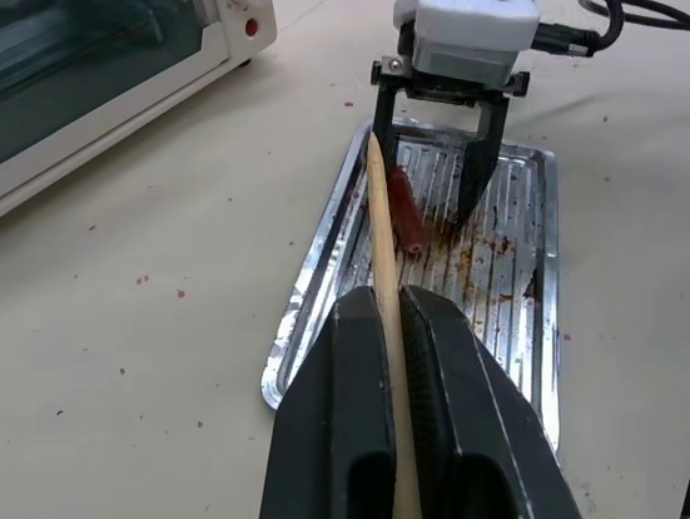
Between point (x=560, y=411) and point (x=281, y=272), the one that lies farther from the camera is point (x=281, y=272).
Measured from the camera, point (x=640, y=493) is 20.9 cm away.
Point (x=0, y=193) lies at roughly 29.9 cm from the camera.
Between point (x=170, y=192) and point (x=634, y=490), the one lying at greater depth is point (x=170, y=192).
